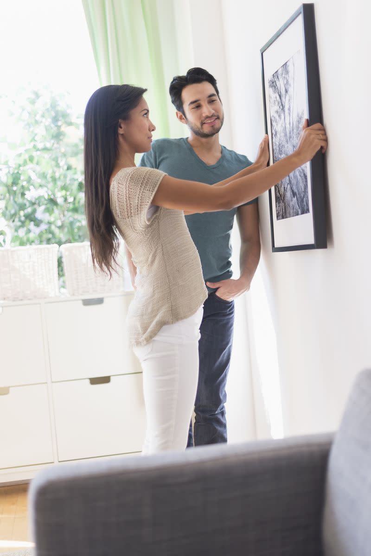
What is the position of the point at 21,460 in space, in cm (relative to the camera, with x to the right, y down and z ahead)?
(-77, 86, 271)

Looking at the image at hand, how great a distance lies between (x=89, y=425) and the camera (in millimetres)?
2742

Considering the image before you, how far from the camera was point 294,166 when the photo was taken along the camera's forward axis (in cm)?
143

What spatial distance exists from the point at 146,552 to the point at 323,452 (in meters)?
0.31

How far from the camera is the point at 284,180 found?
1739 millimetres

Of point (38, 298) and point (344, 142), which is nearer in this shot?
point (344, 142)

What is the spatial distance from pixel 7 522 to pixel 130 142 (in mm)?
1687

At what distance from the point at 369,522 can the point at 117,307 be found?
207cm

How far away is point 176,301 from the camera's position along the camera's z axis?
1.58 meters

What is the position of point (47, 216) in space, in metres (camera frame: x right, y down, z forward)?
(-0.72, -0.32, 3.01)

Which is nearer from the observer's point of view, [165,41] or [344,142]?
[344,142]

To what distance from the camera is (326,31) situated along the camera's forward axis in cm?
138

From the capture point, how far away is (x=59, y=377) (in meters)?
2.72

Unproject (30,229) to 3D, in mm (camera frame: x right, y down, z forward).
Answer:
(-804, -253, 3000)

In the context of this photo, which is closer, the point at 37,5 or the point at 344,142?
the point at 344,142

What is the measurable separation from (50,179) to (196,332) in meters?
1.69

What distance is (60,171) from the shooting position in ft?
9.89

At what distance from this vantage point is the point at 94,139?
1594 mm

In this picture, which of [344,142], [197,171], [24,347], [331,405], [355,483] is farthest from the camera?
[24,347]

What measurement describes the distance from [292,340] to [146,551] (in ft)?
3.76

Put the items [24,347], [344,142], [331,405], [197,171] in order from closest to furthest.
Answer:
[344,142] → [331,405] → [197,171] → [24,347]

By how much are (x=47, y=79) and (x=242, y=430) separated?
200 centimetres

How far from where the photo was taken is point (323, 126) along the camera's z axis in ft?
4.80
